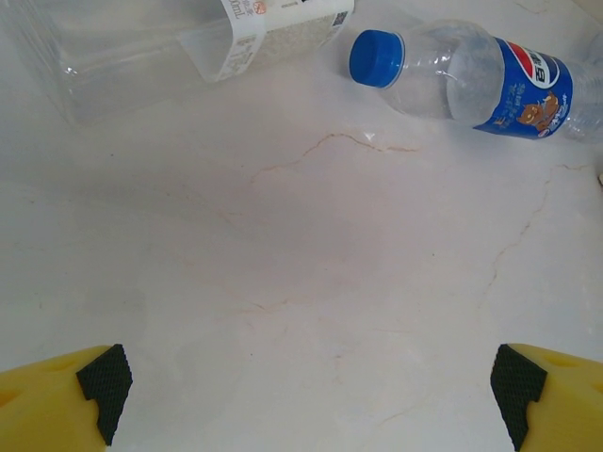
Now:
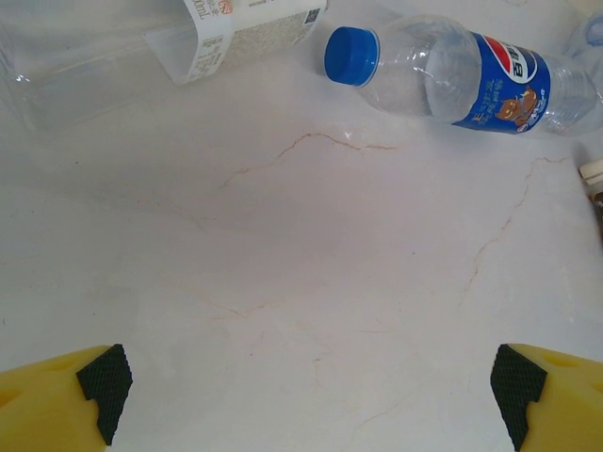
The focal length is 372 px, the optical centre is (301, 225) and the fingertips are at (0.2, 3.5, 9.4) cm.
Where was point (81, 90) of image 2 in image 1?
[119, 84]
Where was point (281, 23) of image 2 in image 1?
[310, 24]
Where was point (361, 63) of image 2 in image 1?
[386, 65]
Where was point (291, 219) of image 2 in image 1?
[314, 218]
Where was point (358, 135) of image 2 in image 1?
[380, 136]
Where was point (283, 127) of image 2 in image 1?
[308, 127]
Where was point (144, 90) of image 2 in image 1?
[176, 87]
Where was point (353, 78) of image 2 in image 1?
[378, 80]
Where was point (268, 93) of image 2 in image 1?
[294, 93]
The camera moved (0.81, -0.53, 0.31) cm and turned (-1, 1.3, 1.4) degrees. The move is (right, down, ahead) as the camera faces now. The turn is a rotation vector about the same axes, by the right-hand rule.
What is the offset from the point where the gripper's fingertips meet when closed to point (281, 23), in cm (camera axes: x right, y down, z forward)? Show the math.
In image 1: (310, 24)
Lens distortion: small
Without the rotation = (310, 24) rotated by (1, -1.3, -1.4) degrees = (297, 16)
Disparity in x = 297 - 281 = 16 px
Pixels from centre = 297 - 301 = -4 px
Depth = (focal length * move right - pixels from centre * move ahead) / disparity = (372 * 0.81 - (-4) * 0.31) / 16 = (301.32 - (-1.24)) / 16 = 302.56 / 16 = 18.9 cm
Right of the camera: about -1.1 cm
Down from the camera: about -10.4 cm
Offset = (right, down, depth) - fingertips = (-1.1, -10.4, 18.9) - (0.2, 3.5, 9.4) = (-1.3, -13.9, 9.5) cm
Is that point where the fingertips would close? no
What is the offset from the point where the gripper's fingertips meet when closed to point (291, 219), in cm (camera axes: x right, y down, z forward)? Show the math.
In image 1: (314, 218)
Lens distortion: small
Without the rotation = (314, 218) rotated by (1, -1.3, -1.4) degrees = (305, 211)
Disparity in x = 305 - 291 = 14 px
Pixels from centre = 305 - 301 = 4 px
Depth = (focal length * move right - pixels from centre * move ahead) / disparity = (372 * 0.81 - 4 * 0.31) / 14 = (301.32 - 1.24) / 14 = 300.08 / 14 = 21.4 cm
Right of the camera = (x - centre x) * depth / focal length = (291 - 301) * 21.4 / 372 = -0.6 cm
Down from the camera = (y - centre y) * depth / focal length = (219 - 225) * 21.4 / 372 = -0.3 cm
Offset = (right, down, depth) - fingertips = (-0.6, -0.3, 21.4) - (0.2, 3.5, 9.4) = (-0.8, -3.8, 12.0) cm
Is that point where the fingertips would close? no
